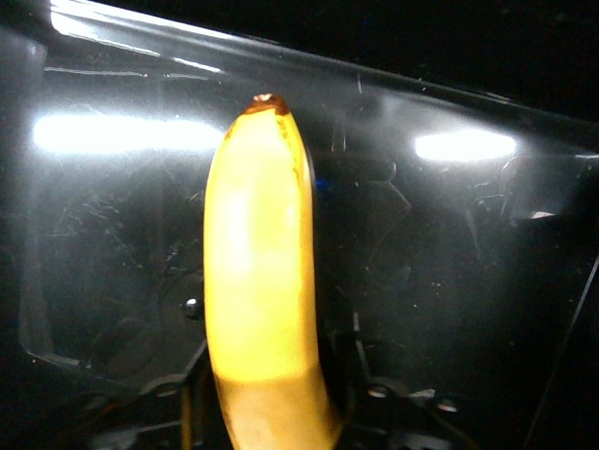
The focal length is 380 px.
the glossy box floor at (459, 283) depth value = 14.8 centimetres
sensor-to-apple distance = not found
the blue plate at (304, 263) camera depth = can't see any blue plate
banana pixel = (259, 283)
